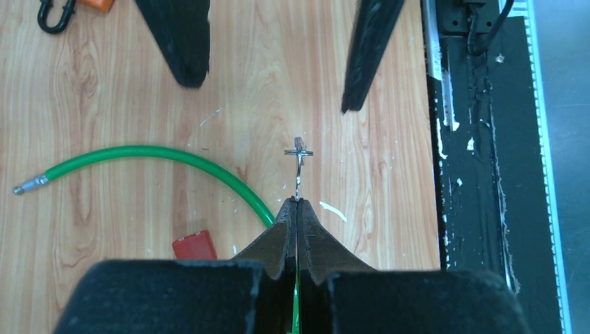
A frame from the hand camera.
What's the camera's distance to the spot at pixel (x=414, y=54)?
~336 mm
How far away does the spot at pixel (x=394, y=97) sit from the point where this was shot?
~329 mm
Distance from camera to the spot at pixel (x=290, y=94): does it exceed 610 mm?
no
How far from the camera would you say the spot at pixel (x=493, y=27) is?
~326 mm
